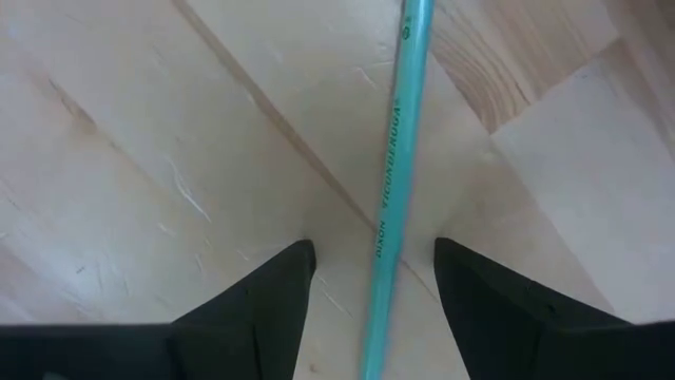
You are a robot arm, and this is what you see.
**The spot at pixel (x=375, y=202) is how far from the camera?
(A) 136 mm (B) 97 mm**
B

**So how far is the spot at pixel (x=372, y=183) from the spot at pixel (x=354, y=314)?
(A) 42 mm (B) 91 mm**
A

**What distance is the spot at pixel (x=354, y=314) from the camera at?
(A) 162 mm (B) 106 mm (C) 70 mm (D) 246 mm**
B

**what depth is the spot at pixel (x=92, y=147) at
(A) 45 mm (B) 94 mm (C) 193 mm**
B

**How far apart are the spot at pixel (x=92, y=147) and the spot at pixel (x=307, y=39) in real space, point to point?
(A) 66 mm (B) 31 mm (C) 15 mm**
A

